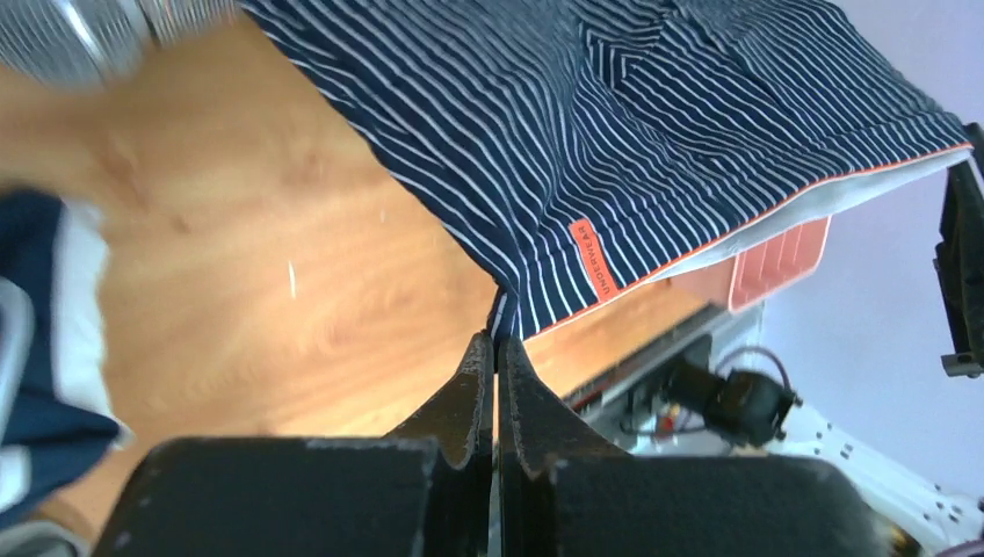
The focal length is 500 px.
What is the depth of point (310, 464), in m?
0.03
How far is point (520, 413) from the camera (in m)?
0.09
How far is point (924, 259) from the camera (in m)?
0.69
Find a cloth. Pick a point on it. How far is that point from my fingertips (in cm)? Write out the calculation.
Where the fingertips would meet: pixel (496, 342), depth ≈ 14.9 cm
Cloth: pixel (63, 429), depth ≈ 21.2 cm
Ahead = object depth − fingertip depth = 21.2 − 14.9 = 6.3 cm
Right of the fingertips ≈ -18.6 cm
Down from the fingertips ≈ 4.5 cm
Total distance = √(ahead² + right² + down²) = √(6.3² + (-18.6)² + 4.5²) = 20.1 cm
